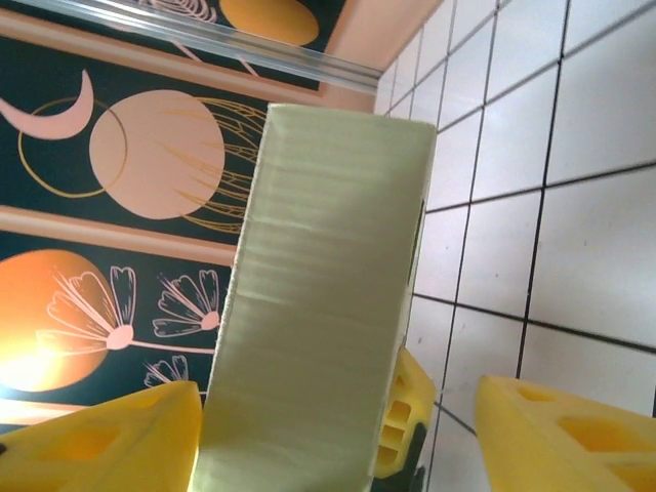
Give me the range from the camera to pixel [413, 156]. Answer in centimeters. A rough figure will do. Approx. 9cm.
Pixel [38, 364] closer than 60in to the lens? Yes.
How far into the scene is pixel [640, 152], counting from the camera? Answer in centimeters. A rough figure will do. Approx. 23cm.
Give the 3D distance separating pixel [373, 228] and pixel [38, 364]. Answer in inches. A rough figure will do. Approx. 35in.
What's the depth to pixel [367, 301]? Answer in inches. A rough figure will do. Approx. 3in.
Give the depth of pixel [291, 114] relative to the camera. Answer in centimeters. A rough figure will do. Approx. 10cm.
